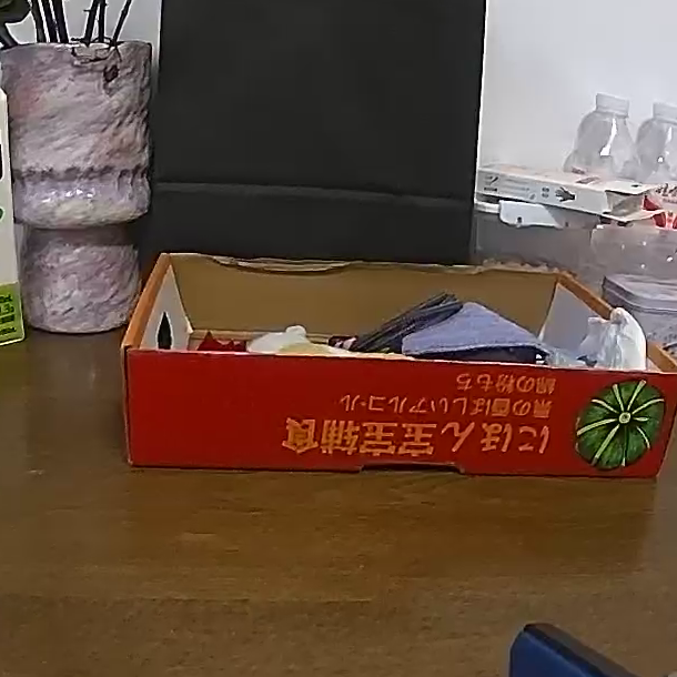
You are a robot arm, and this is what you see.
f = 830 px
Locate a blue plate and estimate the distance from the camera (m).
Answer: This photo doesn't show any blue plate.
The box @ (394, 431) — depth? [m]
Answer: 0.452m
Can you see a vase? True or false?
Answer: true
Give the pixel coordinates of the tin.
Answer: (668, 313)
